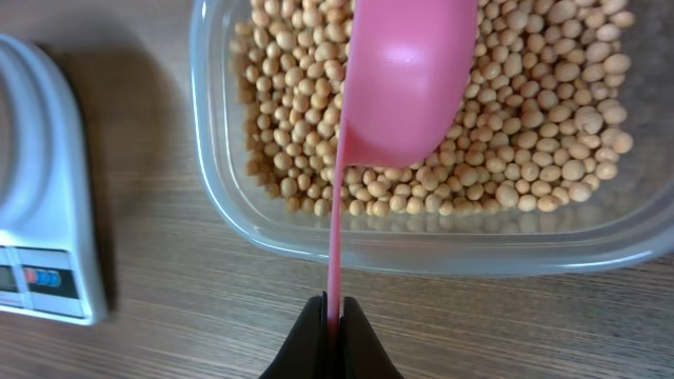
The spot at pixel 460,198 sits 5.2 in from the camera.
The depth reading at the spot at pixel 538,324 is 6.3 in.
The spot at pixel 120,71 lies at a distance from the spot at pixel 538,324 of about 11.7 in.
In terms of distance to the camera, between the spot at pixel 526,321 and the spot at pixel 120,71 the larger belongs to the spot at pixel 120,71.
